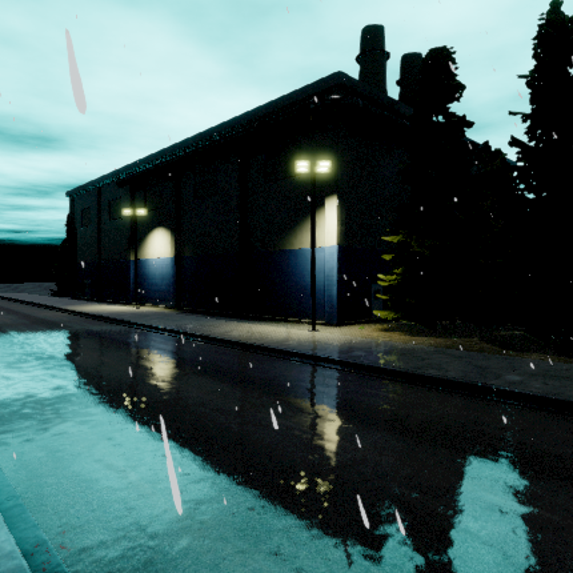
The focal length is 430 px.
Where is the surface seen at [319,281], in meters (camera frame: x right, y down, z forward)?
(2.18, -0.29, 29.11)

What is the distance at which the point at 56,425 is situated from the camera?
31.3 ft

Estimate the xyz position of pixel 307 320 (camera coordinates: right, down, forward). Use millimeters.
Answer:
(1394, 2383, 29661)

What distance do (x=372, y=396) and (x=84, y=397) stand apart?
8.06 meters

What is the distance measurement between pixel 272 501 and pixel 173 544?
1.60m

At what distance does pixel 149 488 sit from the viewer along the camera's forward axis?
6.77 meters

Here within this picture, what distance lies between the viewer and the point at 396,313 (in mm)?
25476

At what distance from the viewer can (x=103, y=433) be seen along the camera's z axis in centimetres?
909

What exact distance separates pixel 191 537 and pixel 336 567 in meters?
1.89

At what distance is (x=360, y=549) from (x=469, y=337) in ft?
63.9

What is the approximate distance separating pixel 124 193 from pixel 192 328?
105ft

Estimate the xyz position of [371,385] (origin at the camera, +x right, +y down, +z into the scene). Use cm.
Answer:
(259, 307, 1325)

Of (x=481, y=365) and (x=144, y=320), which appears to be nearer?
(x=481, y=365)

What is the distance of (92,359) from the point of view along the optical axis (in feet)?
56.6

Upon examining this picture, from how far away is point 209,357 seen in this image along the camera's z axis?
17648mm

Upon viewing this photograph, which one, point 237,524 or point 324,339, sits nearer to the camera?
point 237,524

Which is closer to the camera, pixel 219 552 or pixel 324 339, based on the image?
pixel 219 552

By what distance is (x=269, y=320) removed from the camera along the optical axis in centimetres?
3174

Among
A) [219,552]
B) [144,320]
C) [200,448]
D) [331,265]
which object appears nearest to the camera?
[219,552]

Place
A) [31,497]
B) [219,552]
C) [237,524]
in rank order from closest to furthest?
[219,552] → [237,524] → [31,497]

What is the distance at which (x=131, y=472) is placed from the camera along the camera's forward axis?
732 centimetres

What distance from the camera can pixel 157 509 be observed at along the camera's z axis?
6157 millimetres

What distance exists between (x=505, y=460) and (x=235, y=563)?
5.46 metres
